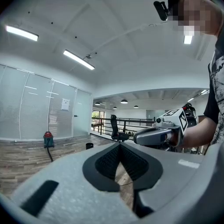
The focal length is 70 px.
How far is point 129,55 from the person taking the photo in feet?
7.652

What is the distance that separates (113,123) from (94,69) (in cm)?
312.6

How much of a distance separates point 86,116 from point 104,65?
292.0cm

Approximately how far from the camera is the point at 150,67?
2.097 metres

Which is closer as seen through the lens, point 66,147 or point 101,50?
point 66,147

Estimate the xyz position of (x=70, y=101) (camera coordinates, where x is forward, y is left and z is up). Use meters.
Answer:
(2.810, 1.944, 0.467)

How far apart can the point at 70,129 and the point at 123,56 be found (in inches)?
162.59

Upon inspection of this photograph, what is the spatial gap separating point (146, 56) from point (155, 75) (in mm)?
1134

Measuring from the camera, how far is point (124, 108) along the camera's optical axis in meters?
5.508

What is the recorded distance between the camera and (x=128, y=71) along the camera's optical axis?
2.672 meters

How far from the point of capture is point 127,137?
2017mm

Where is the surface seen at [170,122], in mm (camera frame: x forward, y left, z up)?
(162, -181, -35)

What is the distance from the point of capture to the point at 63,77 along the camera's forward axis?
2.441 m

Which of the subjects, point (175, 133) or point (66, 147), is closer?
point (175, 133)

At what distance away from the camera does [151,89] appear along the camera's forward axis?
2.082 metres

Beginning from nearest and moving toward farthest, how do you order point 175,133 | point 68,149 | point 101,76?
point 175,133 < point 68,149 < point 101,76

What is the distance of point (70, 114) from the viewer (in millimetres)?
2830
